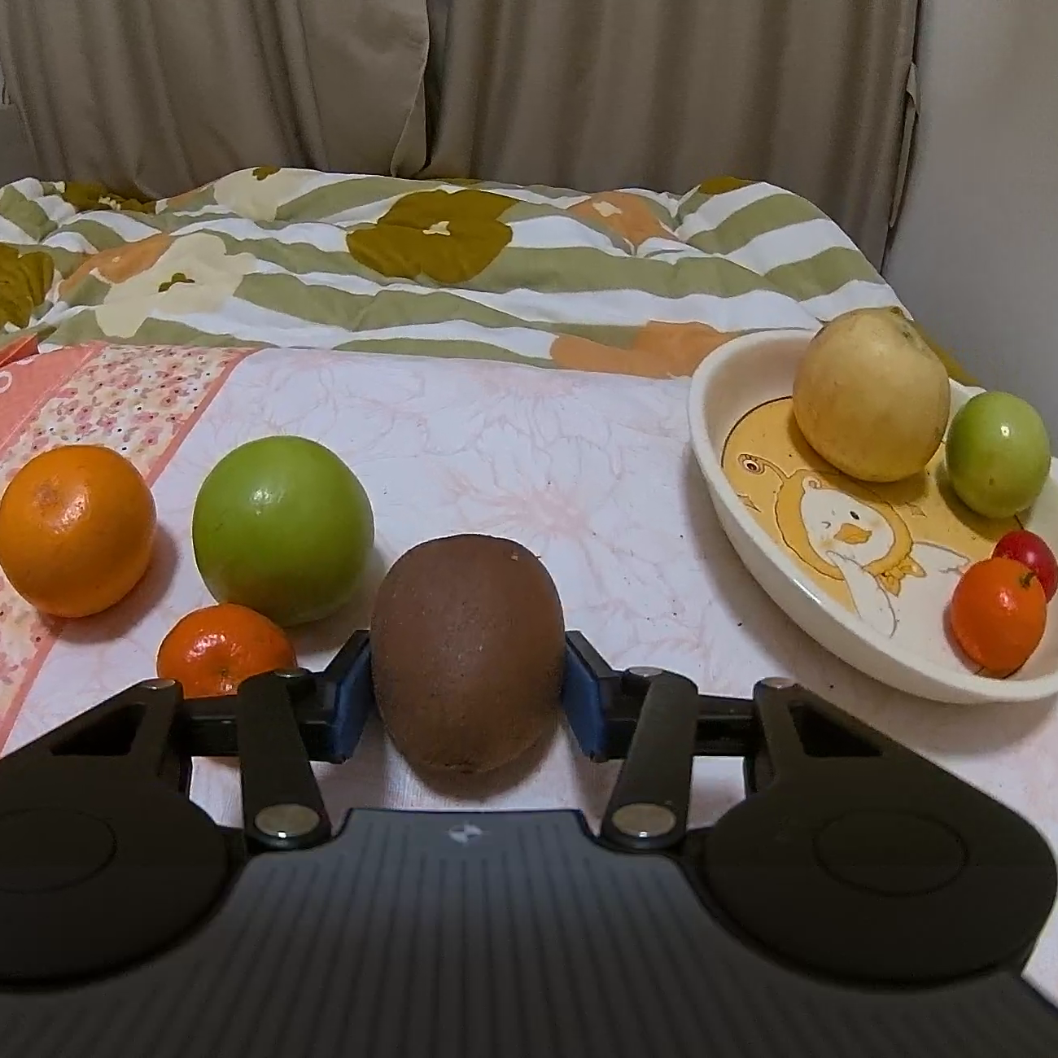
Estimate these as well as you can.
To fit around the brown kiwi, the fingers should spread 40mm.
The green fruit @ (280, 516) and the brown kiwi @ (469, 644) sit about 63mm from each other.
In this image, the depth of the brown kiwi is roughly 117mm.
